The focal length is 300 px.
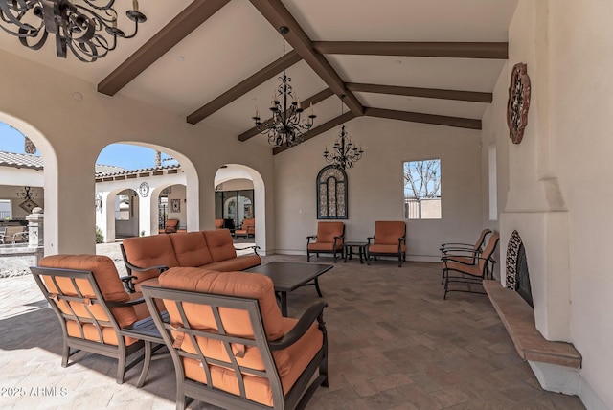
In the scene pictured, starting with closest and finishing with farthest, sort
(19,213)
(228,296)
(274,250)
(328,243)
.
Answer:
(228,296), (328,243), (274,250), (19,213)

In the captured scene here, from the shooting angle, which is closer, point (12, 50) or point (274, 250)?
point (12, 50)

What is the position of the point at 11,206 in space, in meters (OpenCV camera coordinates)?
(-12.78, 0.06, 12.90)

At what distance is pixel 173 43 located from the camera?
3.79 meters

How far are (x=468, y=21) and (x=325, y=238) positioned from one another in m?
5.42

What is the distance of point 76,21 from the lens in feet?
6.32

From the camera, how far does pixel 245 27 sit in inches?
159

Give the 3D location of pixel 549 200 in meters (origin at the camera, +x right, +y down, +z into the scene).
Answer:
(1.78, -0.03, 2.19)

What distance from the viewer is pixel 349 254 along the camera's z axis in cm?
766

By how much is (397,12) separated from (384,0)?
0.25 m

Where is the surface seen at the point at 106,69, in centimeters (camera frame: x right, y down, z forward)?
(-276, -188, 413)

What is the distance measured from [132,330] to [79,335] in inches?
26.2

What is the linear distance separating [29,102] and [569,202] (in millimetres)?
5565

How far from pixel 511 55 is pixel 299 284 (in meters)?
3.41

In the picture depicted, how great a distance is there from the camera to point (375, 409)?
1.90m

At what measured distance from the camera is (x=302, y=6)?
11.6 feet

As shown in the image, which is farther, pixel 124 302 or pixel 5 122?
pixel 5 122

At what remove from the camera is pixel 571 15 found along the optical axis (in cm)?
202

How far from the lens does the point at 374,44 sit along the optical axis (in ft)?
13.2

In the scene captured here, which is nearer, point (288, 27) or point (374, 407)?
point (374, 407)

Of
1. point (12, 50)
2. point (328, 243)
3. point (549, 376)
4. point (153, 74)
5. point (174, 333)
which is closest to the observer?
point (174, 333)

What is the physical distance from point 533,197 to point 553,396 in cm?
142

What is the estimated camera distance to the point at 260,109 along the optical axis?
6.45 metres
